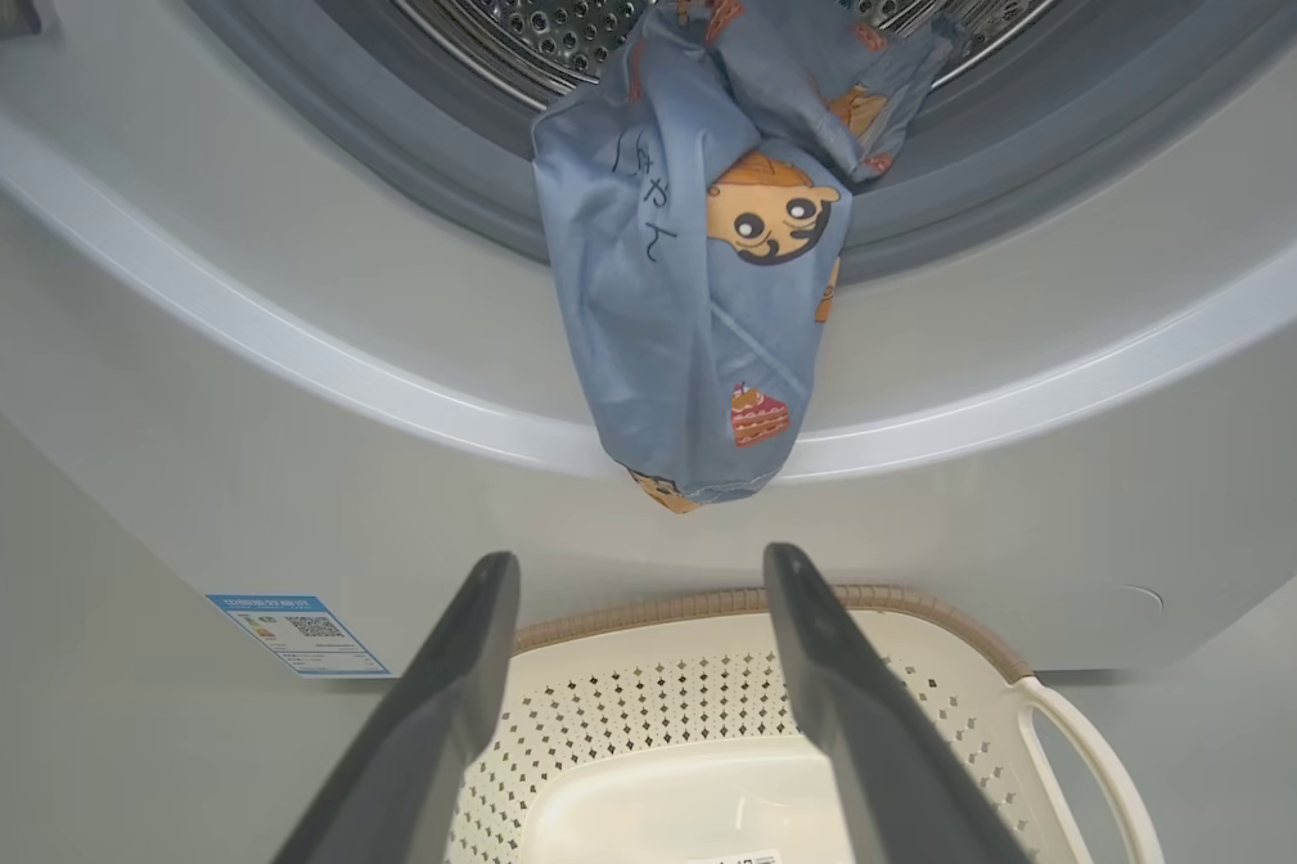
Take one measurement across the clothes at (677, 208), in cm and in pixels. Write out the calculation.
Real size ~ 10.2 cm
Endpoints: (533, 147), (837, 276)
Size in pixels = sqrt((837 - 533)**2 + (276 - 147)**2) = 330 px
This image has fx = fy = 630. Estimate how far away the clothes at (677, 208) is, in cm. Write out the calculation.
Distance from the camera = focal length * real size / size in pixels = 630 * 10.2 / 330 = 19.5 cm
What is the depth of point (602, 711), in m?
0.351
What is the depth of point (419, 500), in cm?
27.3
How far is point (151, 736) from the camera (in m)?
0.391
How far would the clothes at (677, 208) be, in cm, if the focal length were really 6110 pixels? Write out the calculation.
Distance from the camera = focal length * real size / size in pixels = 6110 * 10.2 / 330 = 188.9 cm
